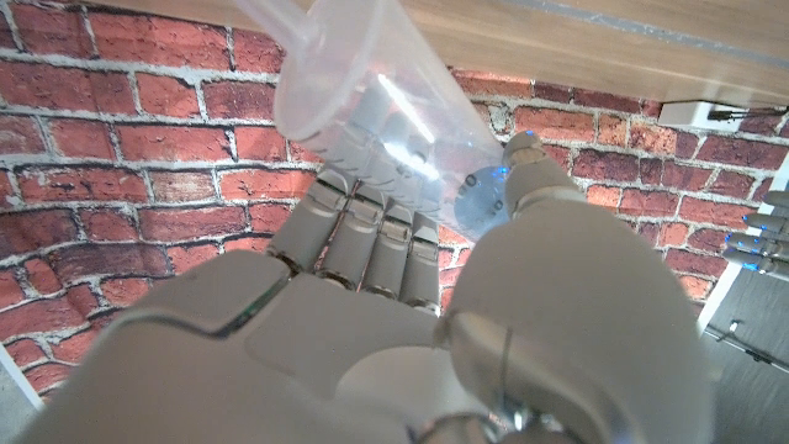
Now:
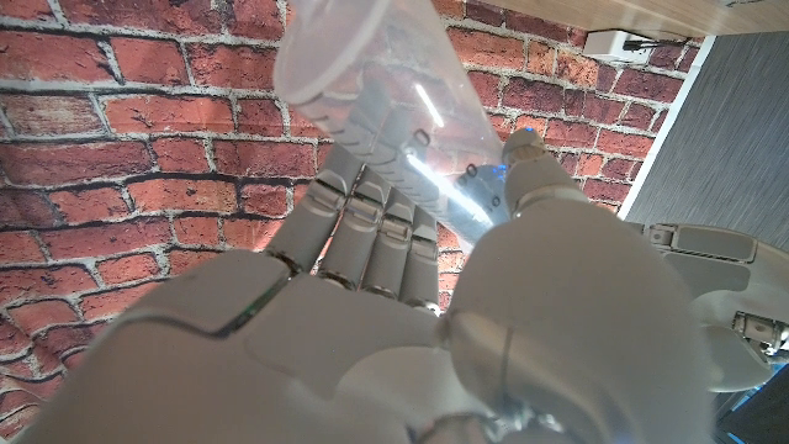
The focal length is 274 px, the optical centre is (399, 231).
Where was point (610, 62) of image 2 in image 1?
[690, 129]
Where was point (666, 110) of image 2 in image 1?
[770, 178]
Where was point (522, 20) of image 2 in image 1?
[590, 96]
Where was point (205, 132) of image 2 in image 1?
[292, 199]
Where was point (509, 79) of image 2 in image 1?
[579, 151]
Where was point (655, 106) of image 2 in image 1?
[754, 174]
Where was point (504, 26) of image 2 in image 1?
[573, 102]
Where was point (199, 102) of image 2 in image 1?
[291, 175]
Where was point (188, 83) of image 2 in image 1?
[285, 159]
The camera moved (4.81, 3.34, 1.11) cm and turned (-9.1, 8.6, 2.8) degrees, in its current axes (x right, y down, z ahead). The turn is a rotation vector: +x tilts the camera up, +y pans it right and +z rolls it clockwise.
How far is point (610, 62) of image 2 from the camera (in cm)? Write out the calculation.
Same point in image 1: (690, 129)
Lens distortion: small, but non-square pixels can throw off triangulation
Estimated depth ≈ 70.8 cm
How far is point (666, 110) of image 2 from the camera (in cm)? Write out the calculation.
Same point in image 1: (770, 178)
Lens distortion: small, but non-square pixels can throw off triangulation
Estimated depth ≈ 80.9 cm
